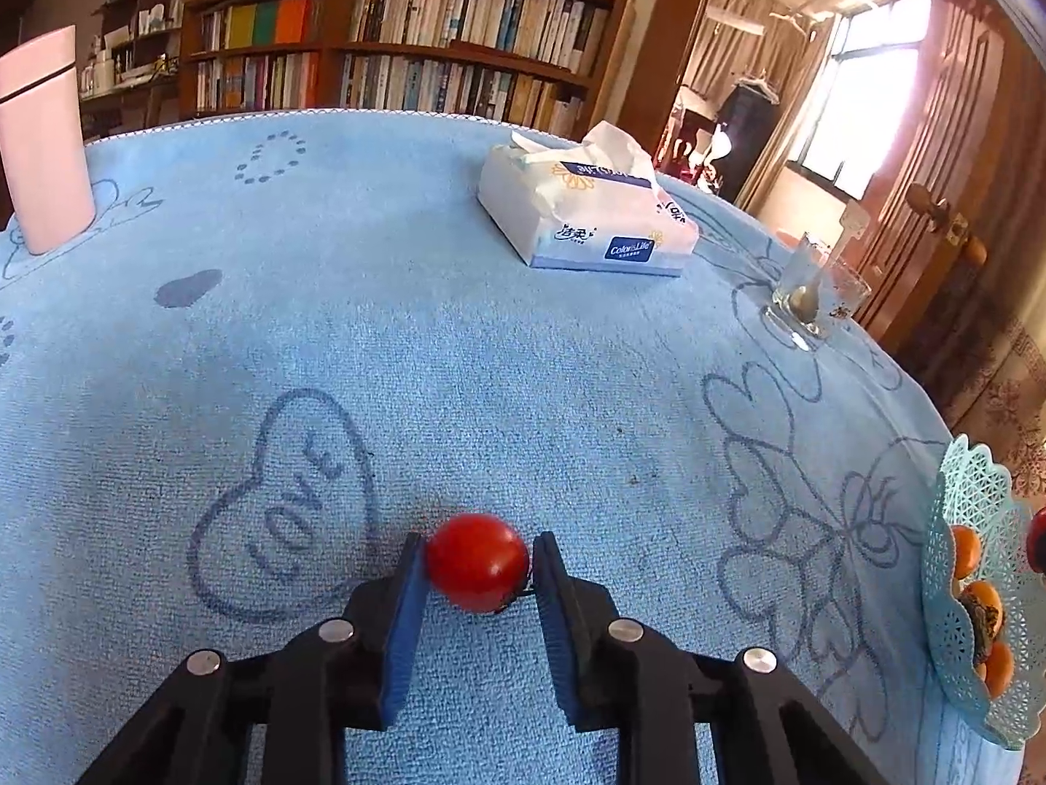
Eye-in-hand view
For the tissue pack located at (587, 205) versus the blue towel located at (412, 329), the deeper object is the tissue pack.
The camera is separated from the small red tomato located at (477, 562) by 10.9 centimeters.
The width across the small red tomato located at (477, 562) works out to 2.8 centimeters.
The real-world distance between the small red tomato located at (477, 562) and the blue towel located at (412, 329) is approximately 10.9 centimeters.
